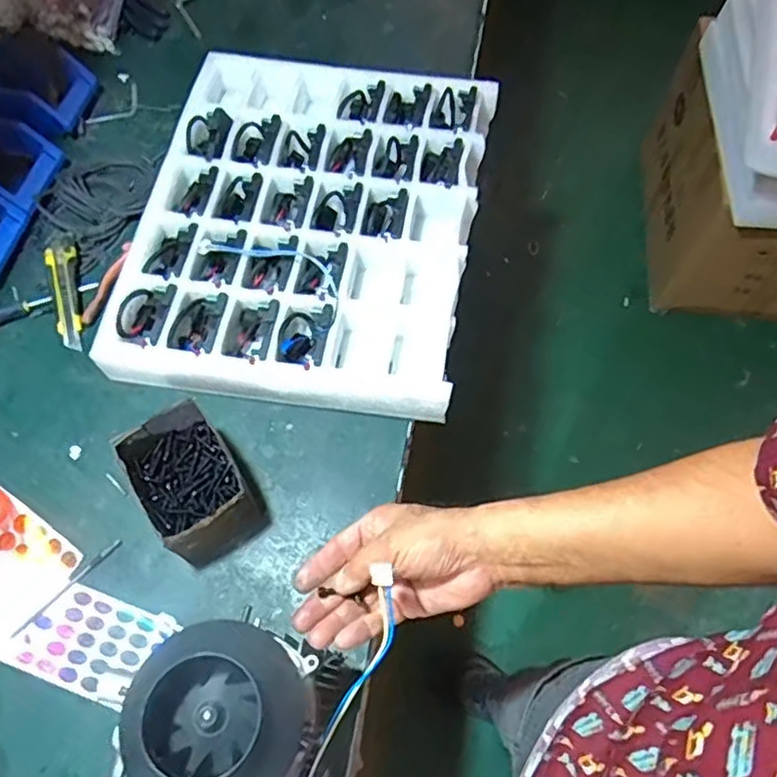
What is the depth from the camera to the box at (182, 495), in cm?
71.4
